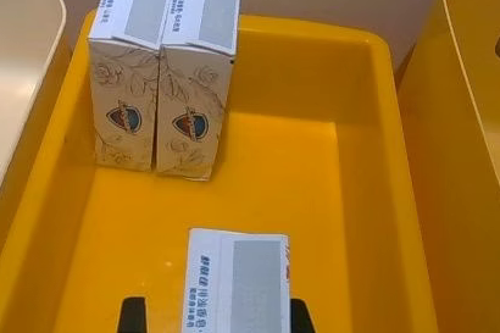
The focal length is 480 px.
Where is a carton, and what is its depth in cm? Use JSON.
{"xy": [125, 38], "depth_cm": 22.6}
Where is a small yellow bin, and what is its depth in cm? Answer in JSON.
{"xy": [311, 166], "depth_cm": 31.9}
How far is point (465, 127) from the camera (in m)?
0.196
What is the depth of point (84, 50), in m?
0.270
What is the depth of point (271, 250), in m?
0.166
